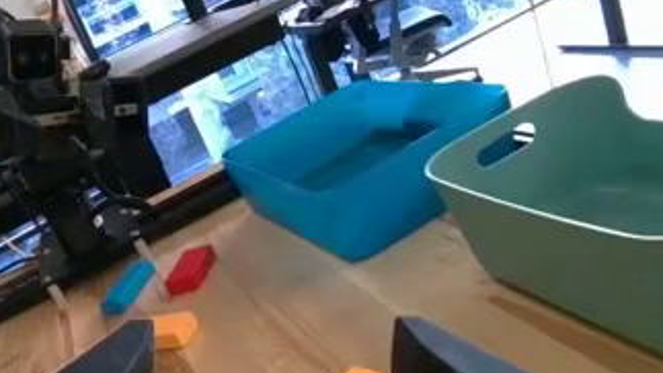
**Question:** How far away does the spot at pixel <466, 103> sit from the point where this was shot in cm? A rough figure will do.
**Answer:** 64

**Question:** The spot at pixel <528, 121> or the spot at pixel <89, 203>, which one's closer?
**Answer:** spot at pixel <528, 121>

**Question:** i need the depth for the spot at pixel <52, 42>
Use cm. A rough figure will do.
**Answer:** 57

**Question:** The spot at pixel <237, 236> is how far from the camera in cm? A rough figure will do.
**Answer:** 67

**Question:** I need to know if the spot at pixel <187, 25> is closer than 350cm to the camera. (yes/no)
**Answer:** yes

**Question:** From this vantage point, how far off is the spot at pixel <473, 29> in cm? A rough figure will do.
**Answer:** 344

